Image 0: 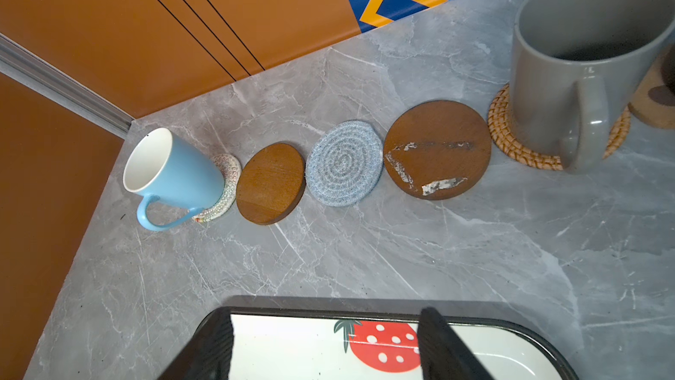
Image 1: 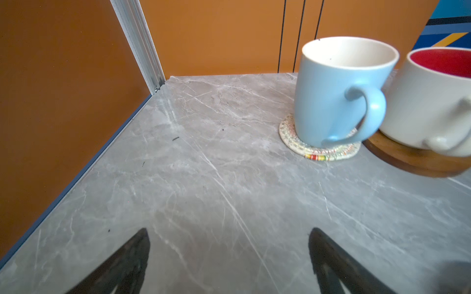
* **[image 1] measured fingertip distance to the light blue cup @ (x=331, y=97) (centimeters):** 14.9
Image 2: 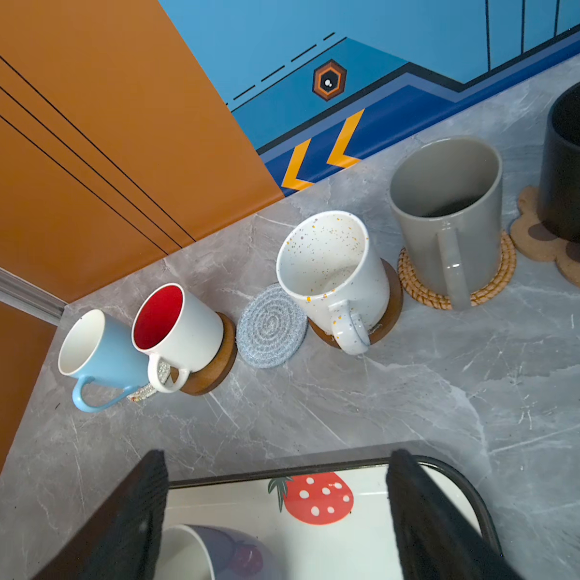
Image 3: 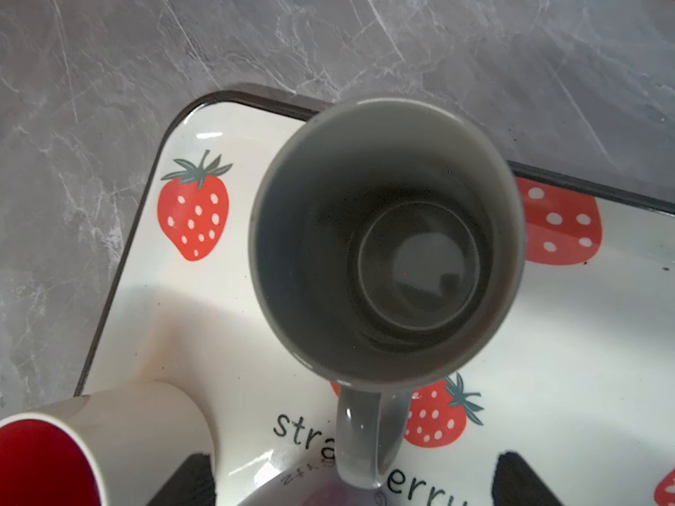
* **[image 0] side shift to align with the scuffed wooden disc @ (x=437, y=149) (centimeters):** right 11.8
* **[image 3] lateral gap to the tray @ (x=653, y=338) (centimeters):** right 14.0
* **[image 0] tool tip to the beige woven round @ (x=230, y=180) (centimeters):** 36.8
